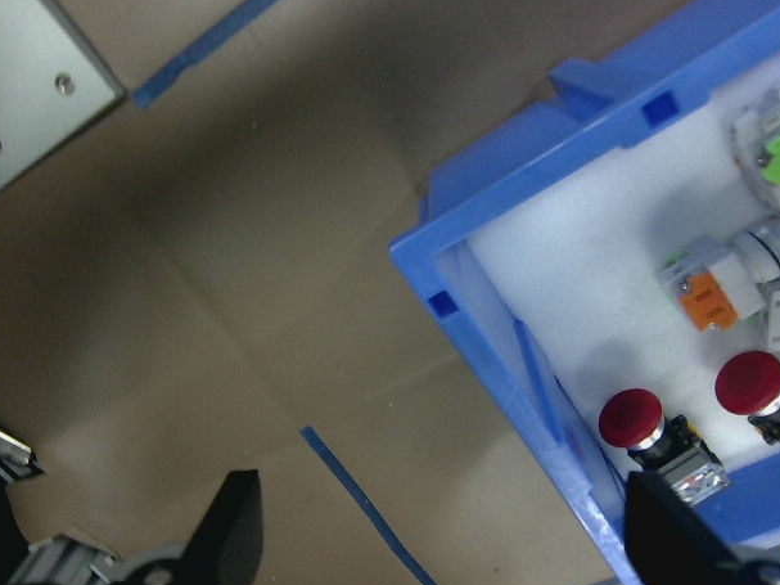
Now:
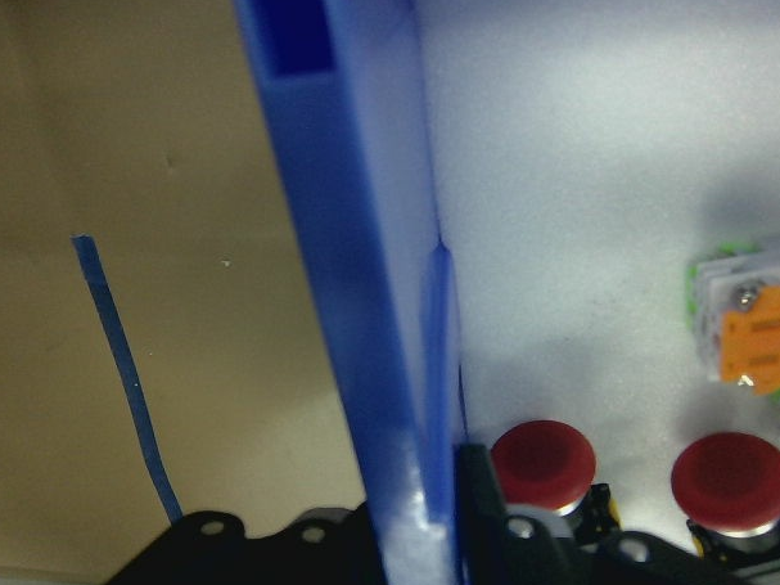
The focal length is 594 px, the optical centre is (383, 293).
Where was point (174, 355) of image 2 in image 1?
[383, 468]
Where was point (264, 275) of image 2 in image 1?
[422, 396]
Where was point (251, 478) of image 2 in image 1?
[461, 532]
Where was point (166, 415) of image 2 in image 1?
[391, 511]
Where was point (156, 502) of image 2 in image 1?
[403, 575]
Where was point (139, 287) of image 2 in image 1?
[349, 434]
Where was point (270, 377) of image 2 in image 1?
[449, 458]
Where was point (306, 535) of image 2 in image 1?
on the gripper
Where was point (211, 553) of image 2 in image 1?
on the gripper
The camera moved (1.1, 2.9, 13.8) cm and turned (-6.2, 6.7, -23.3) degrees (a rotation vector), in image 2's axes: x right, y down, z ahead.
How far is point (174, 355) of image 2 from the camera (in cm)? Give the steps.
Match in image 1: (383, 468)
Lens distortion: small
With the camera's turn undone = (383, 468) rotated by (6.2, -6.7, 23.3) degrees = (260, 376)
Disparity in x = 260 - 174 = 86 px
Pixels from centre = 260 - 383 = -123 px
Depth = (focal length · move right - pixels from centre · move ahead) / disparity = (594 · 1.1 - (-123) · 13.8) / 86 = (653.4 - (-1697.4)) / 86 = 2350.8 / 86 = 27.3 cm
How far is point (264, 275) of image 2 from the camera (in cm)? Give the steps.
Match in image 1: (422, 396)
Lens distortion: small
With the camera's turn undone = (422, 396) rotated by (6.2, -6.7, 23.3) degrees = (324, 326)
Disparity in x = 324 - 264 = 60 px
Pixels from centre = 324 - 383 = -59 px
Depth = (focal length · move right - pixels from centre · move ahead) / disparity = (594 · 1.1 - (-59) · 13.8) / 60 = (653.4 - (-814.2)) / 60 = 1467.6 / 60 = 24.5 cm
